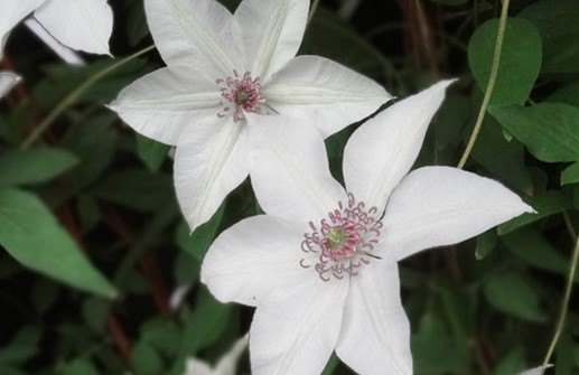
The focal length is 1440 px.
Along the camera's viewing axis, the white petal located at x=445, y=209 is 41.0 cm out.
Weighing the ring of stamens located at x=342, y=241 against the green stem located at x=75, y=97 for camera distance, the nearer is the ring of stamens.
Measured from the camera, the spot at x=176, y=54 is 42.6 cm away.
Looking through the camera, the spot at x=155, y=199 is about 58.8 cm away.
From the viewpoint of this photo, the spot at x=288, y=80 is 42.9 cm away.
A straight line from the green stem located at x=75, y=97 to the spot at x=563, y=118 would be 20.2 cm long.
